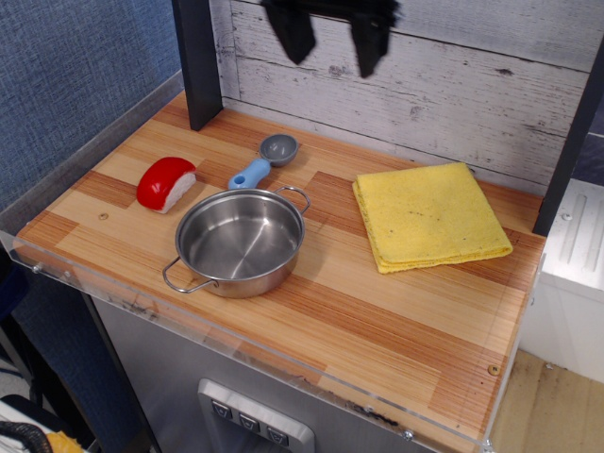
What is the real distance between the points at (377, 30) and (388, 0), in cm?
2.1
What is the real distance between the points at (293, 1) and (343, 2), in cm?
3.6
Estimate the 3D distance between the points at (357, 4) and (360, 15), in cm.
1.6
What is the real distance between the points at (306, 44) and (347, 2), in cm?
6.2
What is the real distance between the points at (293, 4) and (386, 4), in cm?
6.7
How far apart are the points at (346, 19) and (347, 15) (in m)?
0.003
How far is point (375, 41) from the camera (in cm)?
34.7
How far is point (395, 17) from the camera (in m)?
0.338
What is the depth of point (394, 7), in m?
0.334
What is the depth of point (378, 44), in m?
0.372
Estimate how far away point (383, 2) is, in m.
0.330
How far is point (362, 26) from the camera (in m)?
0.338
